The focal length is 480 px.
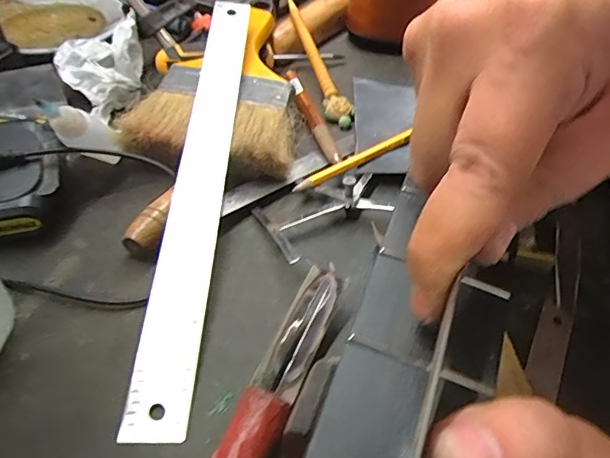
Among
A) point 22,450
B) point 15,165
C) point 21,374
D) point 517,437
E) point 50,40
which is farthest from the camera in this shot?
point 50,40

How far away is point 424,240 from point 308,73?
36.7 centimetres

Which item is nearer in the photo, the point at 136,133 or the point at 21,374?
the point at 21,374

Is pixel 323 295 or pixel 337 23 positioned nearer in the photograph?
pixel 323 295

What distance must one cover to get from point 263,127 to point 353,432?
9.70 inches

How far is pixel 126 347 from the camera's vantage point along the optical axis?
255 mm

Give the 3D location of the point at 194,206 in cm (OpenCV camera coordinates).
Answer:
(-6.6, -1.4, 29.5)

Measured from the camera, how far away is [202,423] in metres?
0.233

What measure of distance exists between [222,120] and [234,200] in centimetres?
6.0

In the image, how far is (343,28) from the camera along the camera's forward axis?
19.80 inches

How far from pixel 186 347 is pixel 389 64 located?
342mm

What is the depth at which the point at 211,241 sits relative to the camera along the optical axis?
28.4cm

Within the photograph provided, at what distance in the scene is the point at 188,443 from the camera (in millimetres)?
226

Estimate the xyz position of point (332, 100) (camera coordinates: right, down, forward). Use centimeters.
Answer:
(2.3, -10.7, 39.8)

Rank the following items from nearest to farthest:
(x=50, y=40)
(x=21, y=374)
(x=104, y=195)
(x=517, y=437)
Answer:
(x=517, y=437) < (x=21, y=374) < (x=104, y=195) < (x=50, y=40)

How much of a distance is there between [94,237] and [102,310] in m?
0.058

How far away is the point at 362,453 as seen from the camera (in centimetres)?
12.3

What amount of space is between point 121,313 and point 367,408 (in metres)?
0.179

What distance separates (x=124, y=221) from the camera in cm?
31.7

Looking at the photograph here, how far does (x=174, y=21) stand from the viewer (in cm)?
45.0

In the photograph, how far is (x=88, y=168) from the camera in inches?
13.57

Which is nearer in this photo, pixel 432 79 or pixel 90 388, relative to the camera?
pixel 432 79

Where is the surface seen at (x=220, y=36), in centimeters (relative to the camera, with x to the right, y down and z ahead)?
(-6.6, -15.2, 38.0)
